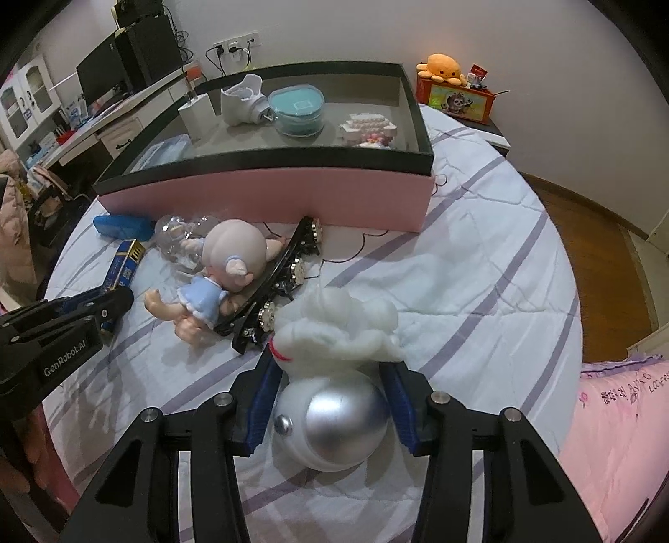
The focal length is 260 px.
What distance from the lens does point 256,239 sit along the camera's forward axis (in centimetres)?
13.8

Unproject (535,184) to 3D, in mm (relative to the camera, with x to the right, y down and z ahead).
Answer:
(1325, -656, 1160)

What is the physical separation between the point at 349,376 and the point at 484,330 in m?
0.087

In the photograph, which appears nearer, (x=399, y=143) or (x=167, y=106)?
(x=399, y=143)

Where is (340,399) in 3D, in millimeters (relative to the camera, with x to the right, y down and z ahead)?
(4, 38, 81)

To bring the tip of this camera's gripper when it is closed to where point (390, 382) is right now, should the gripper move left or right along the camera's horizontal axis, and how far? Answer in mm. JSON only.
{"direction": "right", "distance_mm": 22}

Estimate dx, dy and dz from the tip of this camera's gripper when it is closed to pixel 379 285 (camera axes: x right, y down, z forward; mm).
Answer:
(27, -37, 13)

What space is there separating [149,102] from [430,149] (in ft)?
3.983

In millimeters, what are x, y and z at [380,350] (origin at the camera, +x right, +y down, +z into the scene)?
(17, 22, 84)

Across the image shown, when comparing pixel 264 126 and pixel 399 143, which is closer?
pixel 399 143

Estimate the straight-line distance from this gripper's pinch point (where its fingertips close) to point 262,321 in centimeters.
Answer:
4.1

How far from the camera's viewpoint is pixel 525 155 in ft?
3.390

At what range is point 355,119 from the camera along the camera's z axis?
0.590 feet

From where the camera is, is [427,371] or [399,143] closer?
[427,371]

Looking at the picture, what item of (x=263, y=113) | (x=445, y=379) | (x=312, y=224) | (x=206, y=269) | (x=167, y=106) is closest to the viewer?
(x=445, y=379)

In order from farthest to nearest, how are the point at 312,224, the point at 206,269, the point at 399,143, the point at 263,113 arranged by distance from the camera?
the point at 263,113 > the point at 399,143 > the point at 312,224 > the point at 206,269

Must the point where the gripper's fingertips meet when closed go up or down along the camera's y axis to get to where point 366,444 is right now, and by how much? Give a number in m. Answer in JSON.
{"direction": "down", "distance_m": 0.021}

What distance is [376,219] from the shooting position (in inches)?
6.10

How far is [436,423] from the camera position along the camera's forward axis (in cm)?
6.5

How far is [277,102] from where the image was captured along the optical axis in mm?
204

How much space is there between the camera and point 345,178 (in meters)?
0.132

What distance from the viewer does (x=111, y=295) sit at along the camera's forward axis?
130 mm

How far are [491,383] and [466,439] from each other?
0.074 metres

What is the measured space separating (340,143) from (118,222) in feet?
0.721

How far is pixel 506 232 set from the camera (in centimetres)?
15.3

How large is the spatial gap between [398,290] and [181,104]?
0.346m

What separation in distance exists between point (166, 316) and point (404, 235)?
0.488 feet
